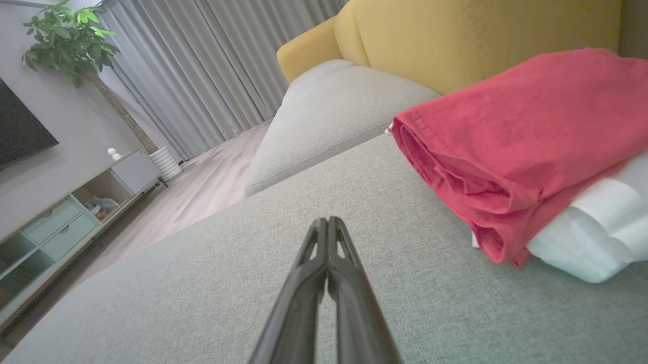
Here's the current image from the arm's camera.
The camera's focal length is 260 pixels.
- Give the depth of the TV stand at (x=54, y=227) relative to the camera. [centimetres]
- About 171 centimetres
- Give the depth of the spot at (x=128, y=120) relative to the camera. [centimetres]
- About 295 centimetres
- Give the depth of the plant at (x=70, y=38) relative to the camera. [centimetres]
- About 238 centimetres
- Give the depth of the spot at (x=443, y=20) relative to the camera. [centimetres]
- About 55 centimetres
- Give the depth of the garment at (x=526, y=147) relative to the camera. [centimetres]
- About 16 centimetres
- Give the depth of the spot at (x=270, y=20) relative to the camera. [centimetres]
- About 321 centimetres
